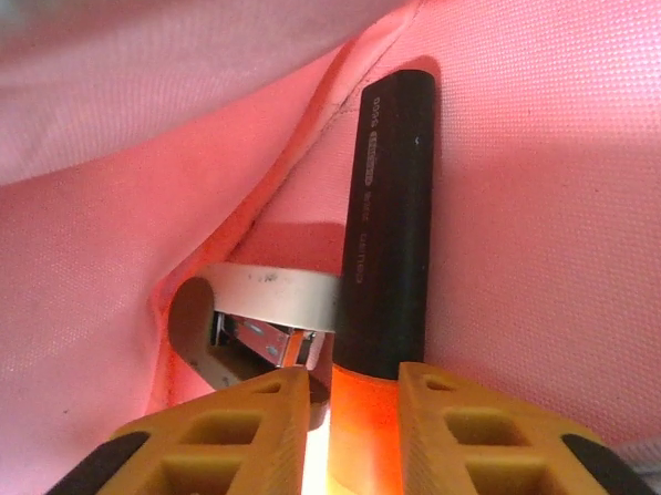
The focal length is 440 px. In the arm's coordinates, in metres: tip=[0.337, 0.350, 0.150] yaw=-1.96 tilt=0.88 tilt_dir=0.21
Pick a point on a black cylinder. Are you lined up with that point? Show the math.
Black cylinder: at (388, 218)
Spot straight below the gripper: (354, 383)
Offset right in the image ≈ 0.012 m
Offset up in the image ≈ 0.033 m
Image right, in the arm's axes = (cos(yaw), sin(yaw)) = (cos(-1.96), sin(-1.96)) = (-0.379, -0.925)
Image up, in the arm's axes = (-sin(yaw), cos(yaw)) = (0.925, -0.379)
Move = offset right · image right + offset up · image up = 0.012 · (-0.379, -0.925) + 0.033 · (0.925, -0.379) = (0.026, -0.024) m
New position = tip + move = (0.337, 0.350) + (0.026, -0.024) = (0.363, 0.326) m
Length of the move = √(0.026² + (-0.024)²) = 0.035 m
Lined up (within 0.02 m)? 0.035 ≥ 0.02, so no
